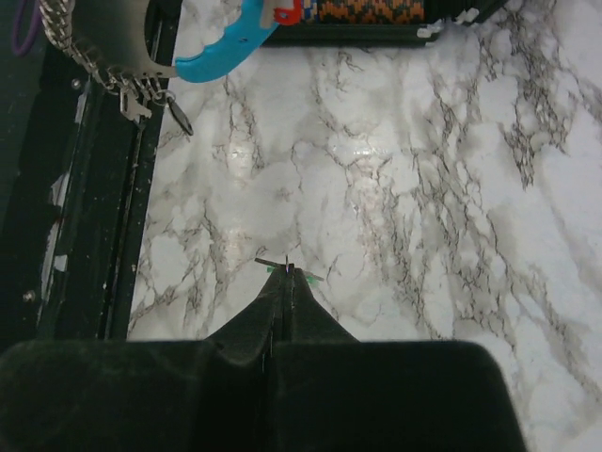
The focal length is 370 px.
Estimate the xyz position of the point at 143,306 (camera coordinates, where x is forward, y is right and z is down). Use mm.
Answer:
(354, -154, 76)

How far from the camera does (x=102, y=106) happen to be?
1.354ft

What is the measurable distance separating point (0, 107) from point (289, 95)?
334 millimetres

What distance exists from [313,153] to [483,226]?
0.179 m

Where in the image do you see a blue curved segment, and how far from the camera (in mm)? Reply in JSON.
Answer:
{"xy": [221, 49], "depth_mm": 249}

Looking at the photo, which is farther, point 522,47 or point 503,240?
point 522,47

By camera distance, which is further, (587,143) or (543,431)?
(587,143)

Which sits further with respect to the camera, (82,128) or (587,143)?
(82,128)

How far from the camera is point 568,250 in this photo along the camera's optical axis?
338 mm

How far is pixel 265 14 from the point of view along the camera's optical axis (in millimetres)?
221

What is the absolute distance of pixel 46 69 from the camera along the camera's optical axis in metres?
0.428

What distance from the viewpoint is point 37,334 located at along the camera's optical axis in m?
0.352

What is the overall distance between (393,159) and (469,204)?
8.6 cm

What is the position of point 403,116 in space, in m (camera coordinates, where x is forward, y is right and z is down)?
(0.384, 0.105, -0.116)

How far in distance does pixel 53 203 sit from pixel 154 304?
15.9cm

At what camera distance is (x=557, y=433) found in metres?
0.303

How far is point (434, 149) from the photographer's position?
1.221 ft

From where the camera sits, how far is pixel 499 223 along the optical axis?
1.146 feet
